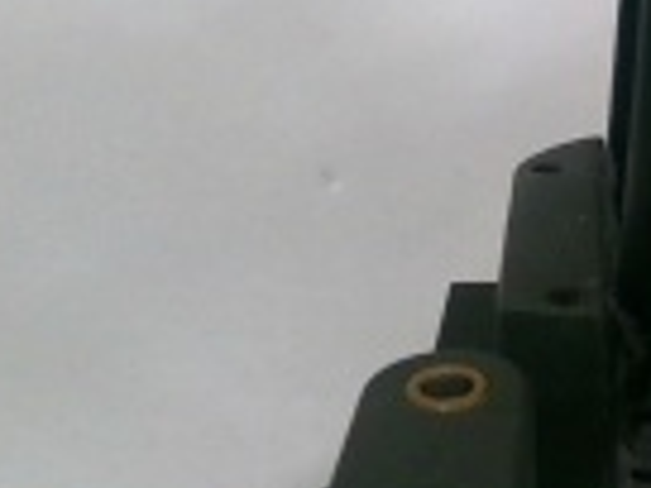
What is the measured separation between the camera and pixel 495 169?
0.279 m

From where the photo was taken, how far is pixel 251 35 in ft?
0.912

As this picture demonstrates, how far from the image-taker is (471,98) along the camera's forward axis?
285mm

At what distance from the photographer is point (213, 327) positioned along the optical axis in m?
0.248

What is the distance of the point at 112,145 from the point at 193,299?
41mm

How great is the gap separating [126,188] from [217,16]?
0.054m

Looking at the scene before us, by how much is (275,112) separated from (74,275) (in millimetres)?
63

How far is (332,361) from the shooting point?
250 mm

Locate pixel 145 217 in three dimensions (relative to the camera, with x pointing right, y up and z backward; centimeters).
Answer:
(-3.9, 0.6, -25.4)

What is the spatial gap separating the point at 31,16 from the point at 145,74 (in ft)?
0.094

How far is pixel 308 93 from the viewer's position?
0.903 feet

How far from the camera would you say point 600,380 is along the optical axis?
79 mm

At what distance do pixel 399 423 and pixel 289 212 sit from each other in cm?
19.1

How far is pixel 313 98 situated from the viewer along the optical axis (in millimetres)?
275

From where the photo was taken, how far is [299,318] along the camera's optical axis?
25.3 centimetres

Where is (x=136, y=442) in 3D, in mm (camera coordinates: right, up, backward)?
(-38, -42, -236)

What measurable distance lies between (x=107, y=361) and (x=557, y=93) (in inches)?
5.52

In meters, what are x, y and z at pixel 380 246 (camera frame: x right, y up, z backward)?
(0.014, -0.001, -0.263)
